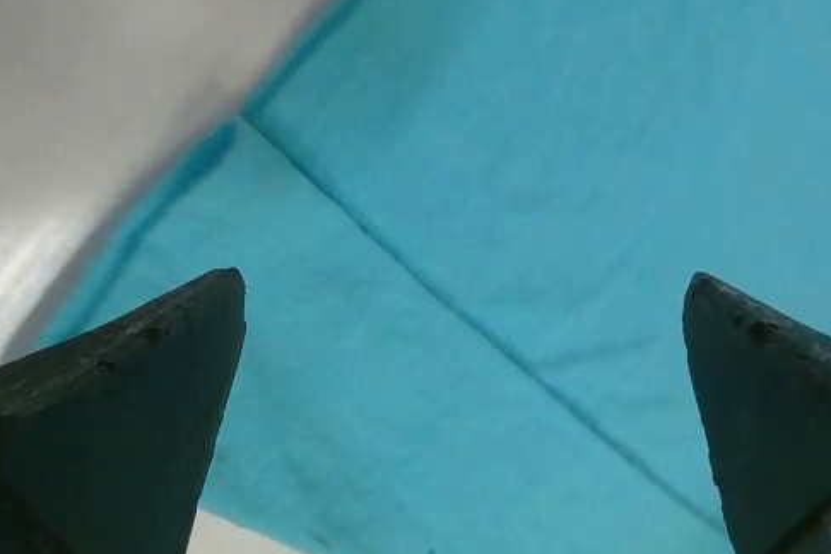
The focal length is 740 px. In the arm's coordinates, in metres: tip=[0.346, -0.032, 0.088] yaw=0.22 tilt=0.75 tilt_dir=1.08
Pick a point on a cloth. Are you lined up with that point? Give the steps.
Cloth: pixel (611, 98)
Going straight down, the gripper lands at: (318, 181)
Error right in the image ≈ 0.108 m
Error up in the image ≈ 0.013 m
Image right, in the arm's axes = (cos(yaw), sin(yaw)) = (cos(0.22), sin(0.22)) = (0.976, 0.218)
Image up, in the arm's axes = (-sin(yaw), cos(yaw)) = (-0.218, 0.976)
Move = error right × image right + error up × image up = 0.108 × (0.976, 0.218) + 0.013 × (-0.218, 0.976) = (0.103, 0.036) m
Goal = tip + move = (0.346, -0.032) + (0.103, 0.036) = (0.449, 0.004) m
Distance to move = √(0.103² + 0.036²) = 0.109 m
Lined up (within 0.02 m)? 0.109 ≥ 0.02, so no
